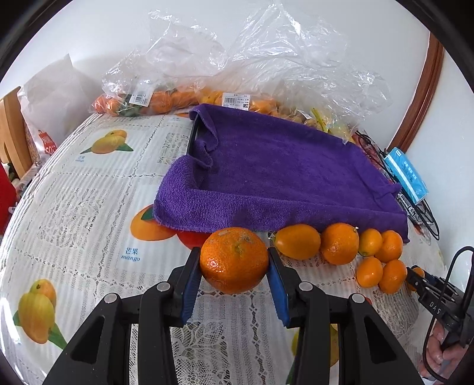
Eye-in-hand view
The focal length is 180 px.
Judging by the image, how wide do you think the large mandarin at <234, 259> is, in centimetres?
3.9

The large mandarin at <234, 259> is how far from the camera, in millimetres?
92

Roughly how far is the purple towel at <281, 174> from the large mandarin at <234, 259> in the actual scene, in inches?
6.5

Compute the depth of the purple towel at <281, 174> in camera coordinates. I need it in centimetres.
23.0

